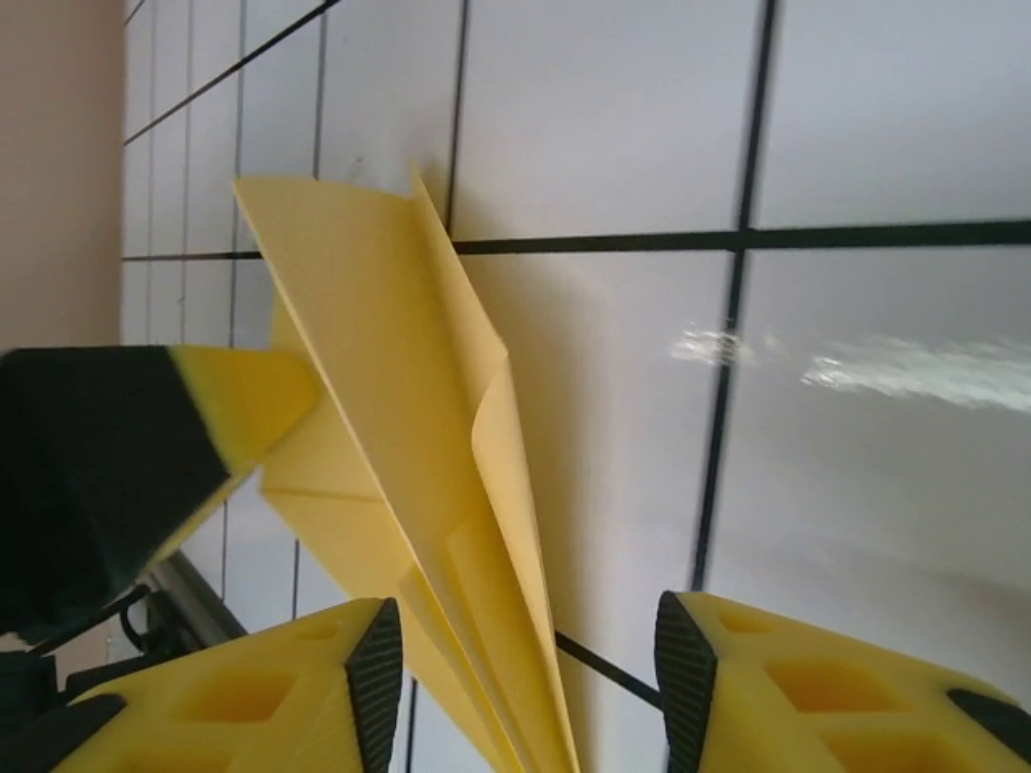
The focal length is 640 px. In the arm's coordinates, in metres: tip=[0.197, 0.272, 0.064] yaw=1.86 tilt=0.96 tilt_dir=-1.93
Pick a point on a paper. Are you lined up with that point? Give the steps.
Paper: pixel (403, 482)
Spot straight below the gripper: (729, 569)
Gap right in the picture ≈ -0.063 m
Gap up in the picture ≈ 0.017 m
Picture right, in the arm's axes = (cos(yaw), sin(yaw)) = (cos(1.86), sin(1.86)) = (-0.285, 0.958)
Picture up, in the arm's axes = (-sin(yaw), cos(yaw)) = (-0.958, -0.285)
Move = gap right × picture right + gap up × picture up = -0.063 × (-0.285, 0.958) + 0.017 × (-0.958, -0.285) = (0.002, -0.065) m
Goal = tip + move = (0.197, 0.272) + (0.002, -0.065) = (0.199, 0.207) m
Length of the move = √(0.002² + (-0.065)²) = 0.065 m
Lined up (within 0.02 m)? 0.065 ≥ 0.02, so no
